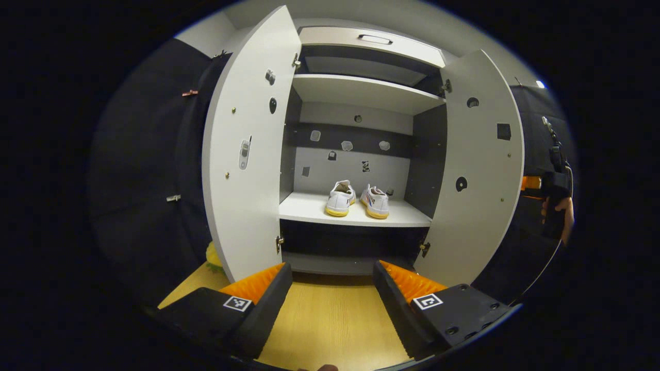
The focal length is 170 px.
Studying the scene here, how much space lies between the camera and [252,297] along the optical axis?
7.7 centimetres

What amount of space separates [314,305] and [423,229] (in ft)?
1.458

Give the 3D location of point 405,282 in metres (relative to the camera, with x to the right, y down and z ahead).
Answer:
(0.058, 0.082, 0.096)

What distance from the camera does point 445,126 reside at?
0.377 meters

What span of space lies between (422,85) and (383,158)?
42.1 cm

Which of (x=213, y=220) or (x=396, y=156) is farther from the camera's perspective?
(x=396, y=156)

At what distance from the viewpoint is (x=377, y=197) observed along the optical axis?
0.446 meters

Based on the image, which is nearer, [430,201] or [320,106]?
[430,201]

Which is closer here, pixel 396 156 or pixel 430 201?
pixel 430 201

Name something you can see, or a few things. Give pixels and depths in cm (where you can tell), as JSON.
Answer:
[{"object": "open shoe cabinet", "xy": [361, 93], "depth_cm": 46.4}, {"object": "wooden floor", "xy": [330, 330]}]

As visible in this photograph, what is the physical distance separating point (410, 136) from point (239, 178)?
683mm

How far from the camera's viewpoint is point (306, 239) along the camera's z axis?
60.5cm

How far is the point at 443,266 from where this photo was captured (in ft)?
0.974

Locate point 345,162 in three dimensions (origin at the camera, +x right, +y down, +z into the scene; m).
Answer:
(0.067, -0.113, 0.662)

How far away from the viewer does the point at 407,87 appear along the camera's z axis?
1.211ft

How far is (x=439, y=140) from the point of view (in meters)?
0.416

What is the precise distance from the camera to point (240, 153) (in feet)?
0.692

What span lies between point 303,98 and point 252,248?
2.001 ft
